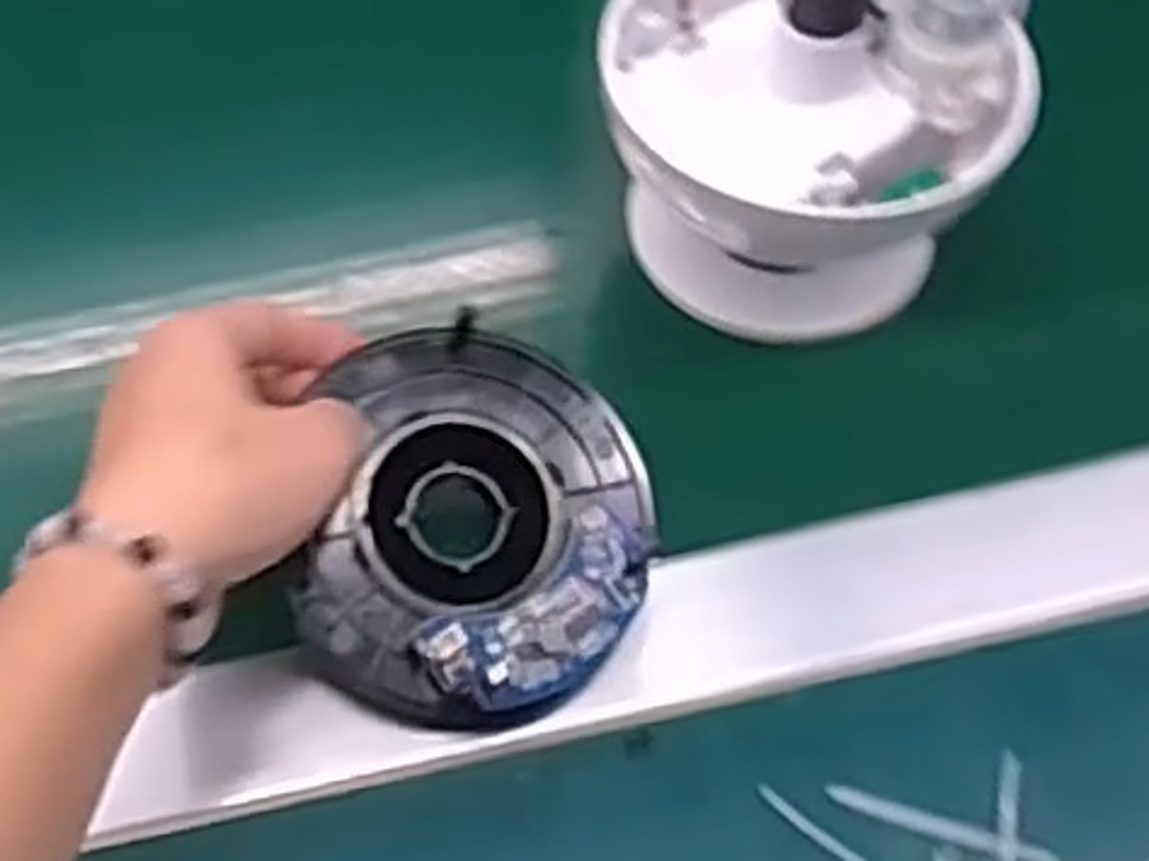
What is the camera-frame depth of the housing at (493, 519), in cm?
38.8
